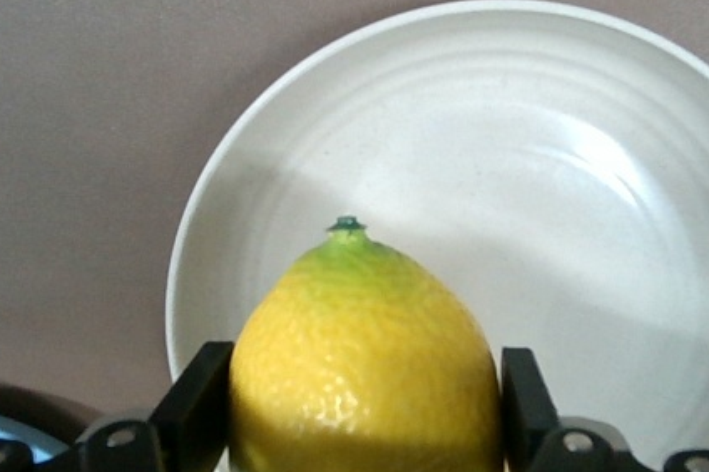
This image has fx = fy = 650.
Required end-effector translation to the beige plate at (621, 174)? Roughly is fine. Write numbers in words.
Right eight centimetres; up five centimetres; forward four centimetres
How far from the tips of my gripper is the lemon? Roughly is fine. Write numbers in words.
Four centimetres
